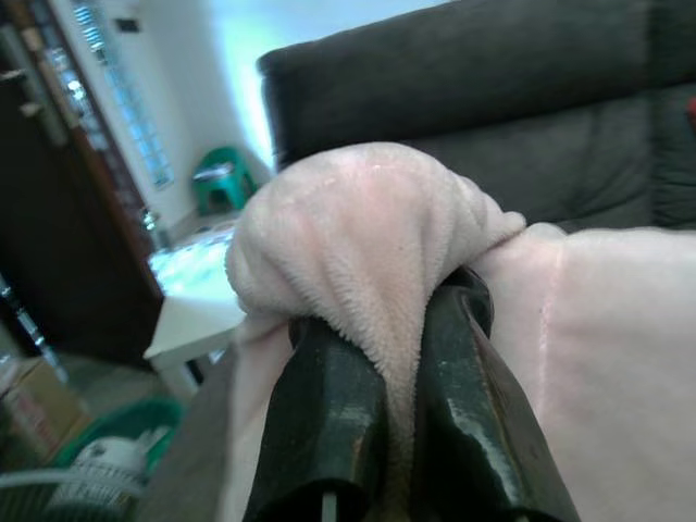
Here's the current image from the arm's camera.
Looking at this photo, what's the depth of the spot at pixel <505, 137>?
approximately 0.813 m

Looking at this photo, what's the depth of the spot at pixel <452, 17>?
approximately 0.774 m

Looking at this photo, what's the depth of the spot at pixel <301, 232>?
approximately 0.071 m

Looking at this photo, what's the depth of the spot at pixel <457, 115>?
approximately 0.806 m

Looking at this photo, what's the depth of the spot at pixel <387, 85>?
approximately 0.788 m

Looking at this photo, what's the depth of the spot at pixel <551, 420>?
approximately 0.095 m

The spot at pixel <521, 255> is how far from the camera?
approximately 0.115 m

